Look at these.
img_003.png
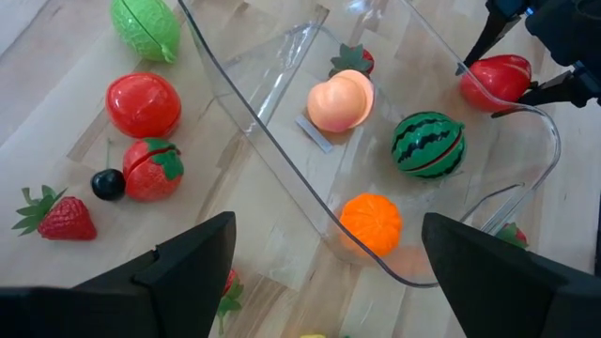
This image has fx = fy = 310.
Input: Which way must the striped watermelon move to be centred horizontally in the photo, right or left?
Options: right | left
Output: left
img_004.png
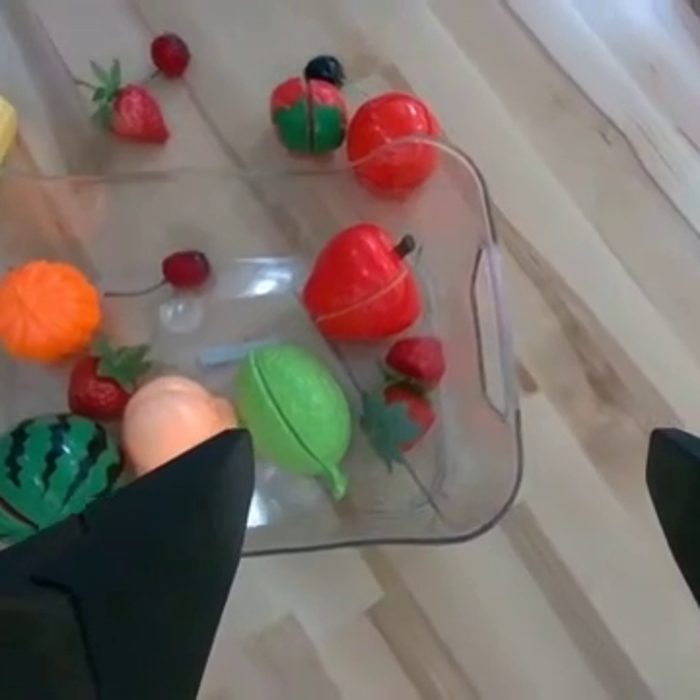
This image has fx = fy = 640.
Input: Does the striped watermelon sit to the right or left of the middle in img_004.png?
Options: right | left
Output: left
